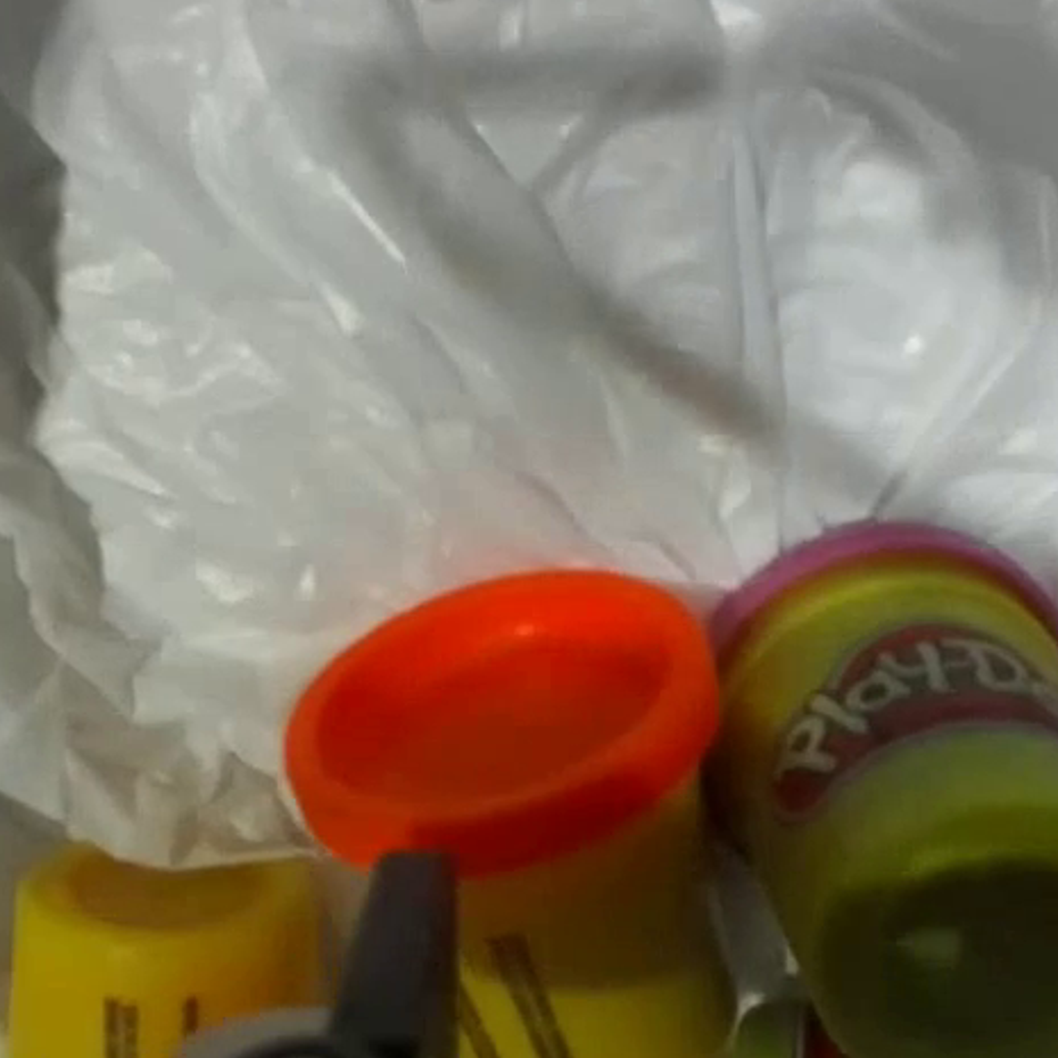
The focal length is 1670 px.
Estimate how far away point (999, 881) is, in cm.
16.6
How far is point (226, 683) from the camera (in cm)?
21.4
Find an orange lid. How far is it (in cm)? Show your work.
Position in the image: (501, 724)
Edge pixels: (294, 793), (709, 655)
Size in the image = √((709 - 294)² + (793 - 655)²) = 437 px
Actual size ≈ 4.8 cm
Depth = focal length × actual size / size in the image = 1670 × 4.8 / 437 = 18.3 cm
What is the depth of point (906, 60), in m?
0.182
